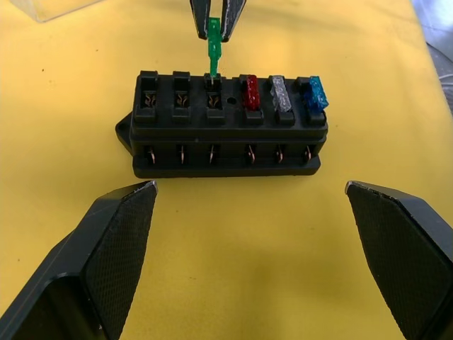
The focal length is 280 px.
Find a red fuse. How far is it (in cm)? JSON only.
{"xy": [251, 91], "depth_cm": 13.1}
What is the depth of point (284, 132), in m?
0.131
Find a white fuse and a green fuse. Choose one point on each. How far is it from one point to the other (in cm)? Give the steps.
White fuse: pixel (280, 93), depth: about 13.4 cm
Green fuse: pixel (214, 50), depth: about 12.5 cm
Difference in the image plane: about 3.6 cm
Depth difference = 13.4 - 12.5 = 0.9 cm
Distance = sqrt(difference in the image plane^2 + depth difference^2) = sqrt(3.6^2 + 0.9^2) = 3.7 cm
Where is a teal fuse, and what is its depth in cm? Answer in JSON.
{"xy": [316, 93], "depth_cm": 13.4}
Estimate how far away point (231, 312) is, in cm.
10.9
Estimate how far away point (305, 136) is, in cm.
13.4
